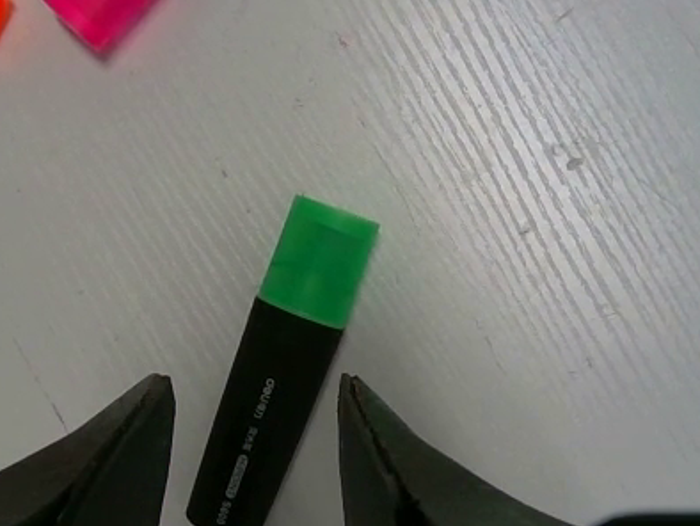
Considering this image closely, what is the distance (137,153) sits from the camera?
0.219 meters

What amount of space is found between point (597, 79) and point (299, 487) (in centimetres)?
14.6

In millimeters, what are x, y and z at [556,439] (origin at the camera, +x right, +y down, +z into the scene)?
(59, 51, 201)

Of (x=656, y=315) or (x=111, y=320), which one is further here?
(x=111, y=320)

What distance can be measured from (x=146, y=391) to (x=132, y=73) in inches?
5.01

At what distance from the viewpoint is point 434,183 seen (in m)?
0.207

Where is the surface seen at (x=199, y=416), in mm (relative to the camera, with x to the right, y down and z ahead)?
(-48, 49, 215)

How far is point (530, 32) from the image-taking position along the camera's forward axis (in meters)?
0.205

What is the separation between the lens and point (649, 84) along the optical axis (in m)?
0.201

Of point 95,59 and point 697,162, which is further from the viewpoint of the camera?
point 95,59

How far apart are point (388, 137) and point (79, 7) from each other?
10.1 cm

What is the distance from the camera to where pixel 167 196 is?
218mm

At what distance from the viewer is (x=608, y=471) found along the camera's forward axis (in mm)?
199

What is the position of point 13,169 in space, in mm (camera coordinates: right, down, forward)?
(-112, -31, 225)

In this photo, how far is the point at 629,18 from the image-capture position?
0.202 metres

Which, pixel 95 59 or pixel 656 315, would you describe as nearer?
pixel 656 315

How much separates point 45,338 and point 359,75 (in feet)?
0.432

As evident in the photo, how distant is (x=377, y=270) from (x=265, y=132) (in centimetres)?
5.4

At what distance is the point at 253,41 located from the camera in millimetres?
215

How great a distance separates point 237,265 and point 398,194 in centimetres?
5.4

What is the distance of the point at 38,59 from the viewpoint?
0.225 meters
